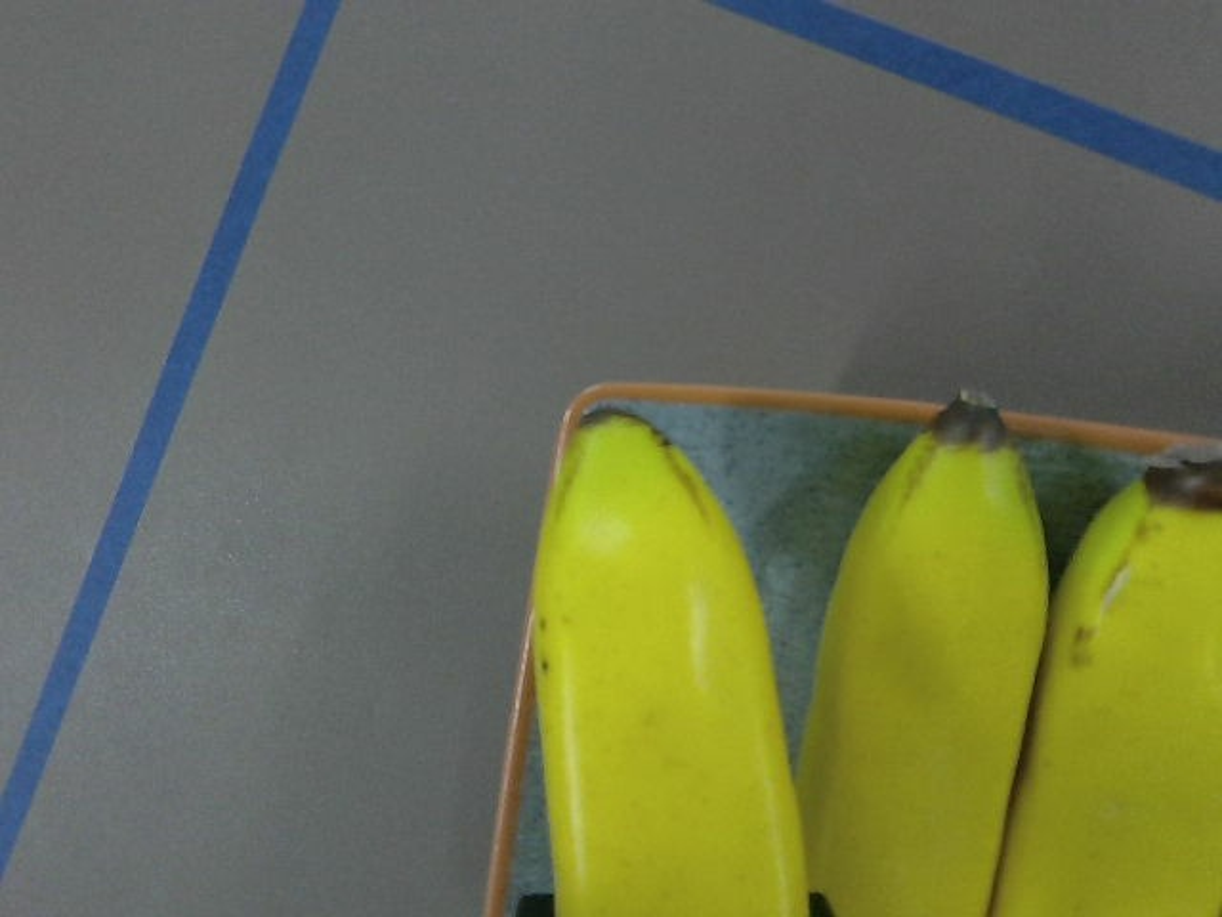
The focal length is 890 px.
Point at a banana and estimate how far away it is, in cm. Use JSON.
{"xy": [669, 782], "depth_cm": 11.8}
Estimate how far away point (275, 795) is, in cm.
26.3
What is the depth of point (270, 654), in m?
0.260
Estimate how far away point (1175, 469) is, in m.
0.146
